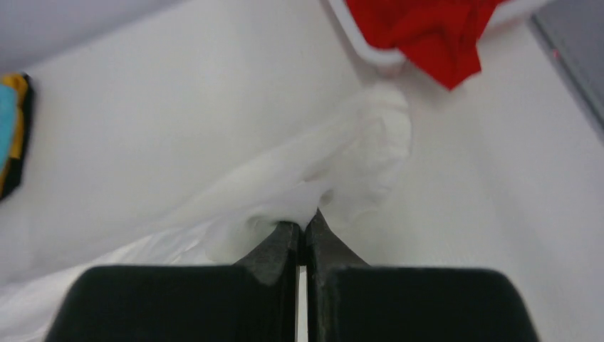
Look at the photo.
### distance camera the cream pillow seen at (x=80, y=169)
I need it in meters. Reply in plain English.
I can't find the cream pillow in this picture.

### What depth would a depth sensor at the camera report for the table seen at (x=178, y=92) (meters)? Reply in plain English.
It's about 0.514 meters away.

